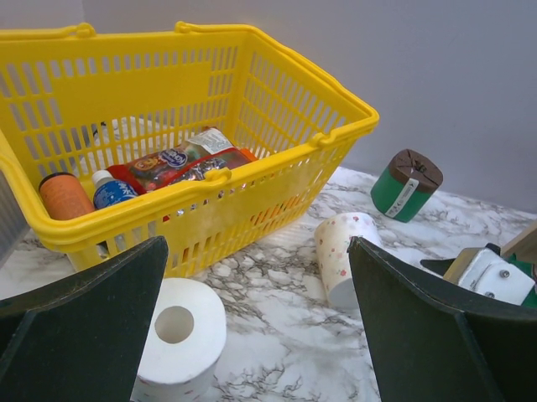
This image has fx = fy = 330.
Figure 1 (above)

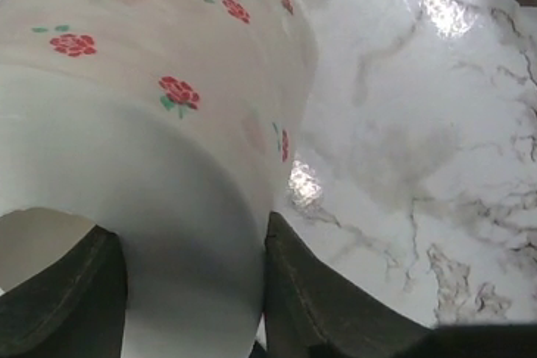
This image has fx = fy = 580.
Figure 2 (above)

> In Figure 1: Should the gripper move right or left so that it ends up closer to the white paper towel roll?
Left.
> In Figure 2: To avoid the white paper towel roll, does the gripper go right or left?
Right.
